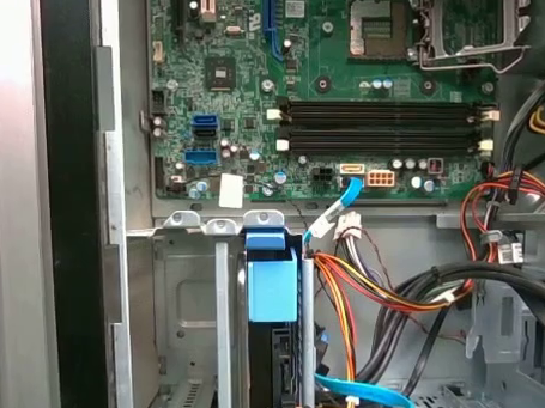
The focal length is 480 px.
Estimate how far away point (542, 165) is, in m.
0.359
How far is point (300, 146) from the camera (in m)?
0.333
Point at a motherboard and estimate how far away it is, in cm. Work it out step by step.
Position in the image: (291, 87)
Edge pixels: (152, 86), (495, 86)
Span in pixels = 495 − 152 = 343 px
Physical span ≈ 24.5 cm
Distance = focal length × physical span ÷ span in pixels = 480 × 24.5 ÷ 343 = 34.3 cm
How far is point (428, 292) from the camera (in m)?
0.312
